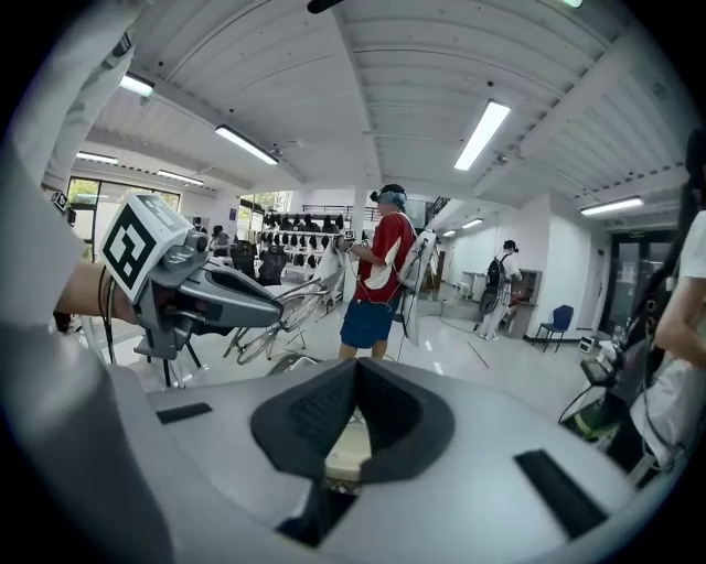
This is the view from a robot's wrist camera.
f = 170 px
When the spot at column 331, row 219 and the spot at column 436, row 156 are compared by camera distance, the farther is the spot at column 331, row 219.
When the spot at column 499, row 384 and the spot at column 471, row 329 are compared by camera distance, the farther is the spot at column 471, row 329.
When the spot at column 352, row 290 and the spot at column 340, row 312 are compared by camera distance, the farther is the spot at column 352, row 290.
Along the camera's viewing axis, the spot at column 450, row 183 is 2.98 m out.
The spot at column 450, row 183 and the spot at column 352, row 290 sit about 3.15 m from each other.
The real-world distance between the spot at column 331, row 219 and the spot at column 436, row 156 is approximately 2.20 m.
The actual distance between the spot at column 340, row 312 and the spot at column 499, row 384 is close to 2.61 m.
